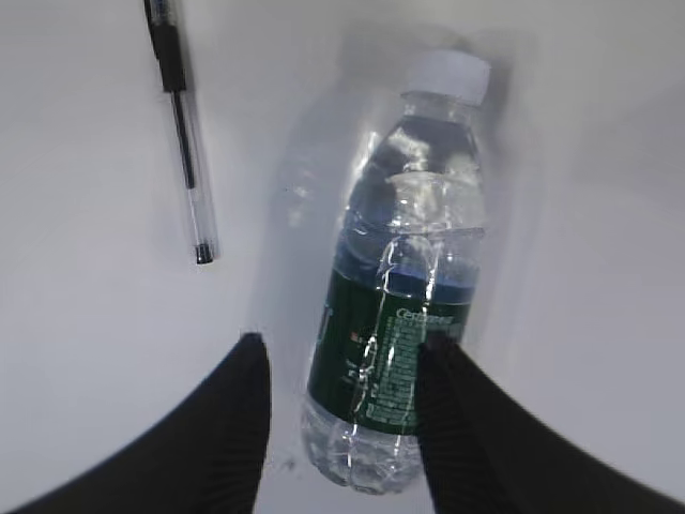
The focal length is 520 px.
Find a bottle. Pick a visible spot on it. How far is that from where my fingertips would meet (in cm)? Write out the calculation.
Where the fingertips would meet: pixel (339, 347), depth ~ 12.1 cm
Bottle: pixel (405, 265), depth ~ 19.6 cm
Forward = object depth - fingertip depth = 19.6 - 12.1 = 7.5 cm
Right of the fingertips ~ 2.4 cm
Down from the fingertips ~ -1.5 cm
Straight-line distance = sqrt(forward**2 + right**2 + down**2) = sqrt(7.5**2 + 2.4**2 + (-1.5)**2) = 8.0 cm
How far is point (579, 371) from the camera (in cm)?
25.1
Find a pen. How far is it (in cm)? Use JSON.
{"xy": [157, 21], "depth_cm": 24.2}
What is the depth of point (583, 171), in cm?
23.8
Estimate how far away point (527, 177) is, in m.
0.241
